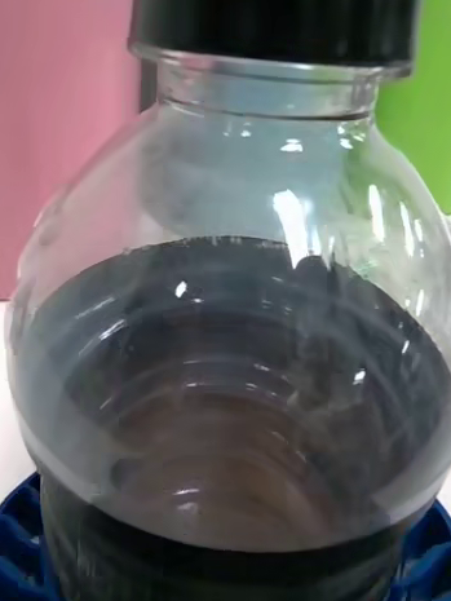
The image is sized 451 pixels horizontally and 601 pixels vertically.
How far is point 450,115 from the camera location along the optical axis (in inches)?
15.59

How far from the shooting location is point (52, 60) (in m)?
0.228

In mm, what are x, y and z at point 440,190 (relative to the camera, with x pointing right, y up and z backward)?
(184, 95, -434)

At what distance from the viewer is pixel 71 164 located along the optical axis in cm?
26.0

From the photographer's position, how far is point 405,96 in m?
0.392

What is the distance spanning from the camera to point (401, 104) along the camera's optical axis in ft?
1.296

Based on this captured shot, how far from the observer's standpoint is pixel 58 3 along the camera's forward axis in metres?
0.217

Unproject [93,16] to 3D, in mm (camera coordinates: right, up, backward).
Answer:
(-61, 133, -232)

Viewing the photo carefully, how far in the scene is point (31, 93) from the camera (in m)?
0.232

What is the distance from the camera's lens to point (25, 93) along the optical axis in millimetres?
231

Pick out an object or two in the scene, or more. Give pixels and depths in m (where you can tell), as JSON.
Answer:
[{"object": "pink bin", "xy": [20, 67], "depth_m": 0.224}, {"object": "bottle", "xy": [243, 392]}]
